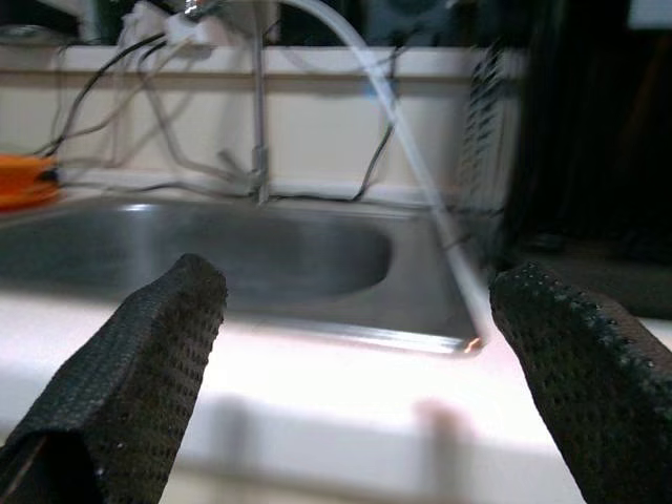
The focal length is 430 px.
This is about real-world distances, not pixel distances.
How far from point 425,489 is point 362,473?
0.094 ft

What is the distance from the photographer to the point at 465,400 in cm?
19.0

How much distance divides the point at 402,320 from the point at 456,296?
0.070 meters

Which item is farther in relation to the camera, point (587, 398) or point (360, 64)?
point (360, 64)

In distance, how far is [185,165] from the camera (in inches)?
30.14

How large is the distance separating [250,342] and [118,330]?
0.546 ft

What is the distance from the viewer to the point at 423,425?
0.590ft

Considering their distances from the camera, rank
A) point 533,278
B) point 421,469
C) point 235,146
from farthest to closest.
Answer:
point 235,146 > point 421,469 > point 533,278

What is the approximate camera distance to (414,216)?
24.01 inches

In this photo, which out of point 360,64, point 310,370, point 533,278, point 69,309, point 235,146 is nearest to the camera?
point 533,278

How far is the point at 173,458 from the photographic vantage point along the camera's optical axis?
0.244 feet

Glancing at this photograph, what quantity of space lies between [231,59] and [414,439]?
0.649m

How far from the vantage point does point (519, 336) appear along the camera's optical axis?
92 mm

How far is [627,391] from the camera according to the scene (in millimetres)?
61

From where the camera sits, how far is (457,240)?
19.35 inches

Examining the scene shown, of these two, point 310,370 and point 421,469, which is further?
point 310,370

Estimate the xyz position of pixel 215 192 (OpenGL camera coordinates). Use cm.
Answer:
(-21.2, 9.7, -74.3)

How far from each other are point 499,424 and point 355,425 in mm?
60

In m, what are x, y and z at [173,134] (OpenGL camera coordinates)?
(-0.290, 0.201, -0.752)

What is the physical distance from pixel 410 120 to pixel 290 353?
52.5 cm

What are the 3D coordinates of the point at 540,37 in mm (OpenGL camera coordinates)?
(132, 138, -276)

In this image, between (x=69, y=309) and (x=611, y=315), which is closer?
(x=611, y=315)

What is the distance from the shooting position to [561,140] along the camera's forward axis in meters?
0.294
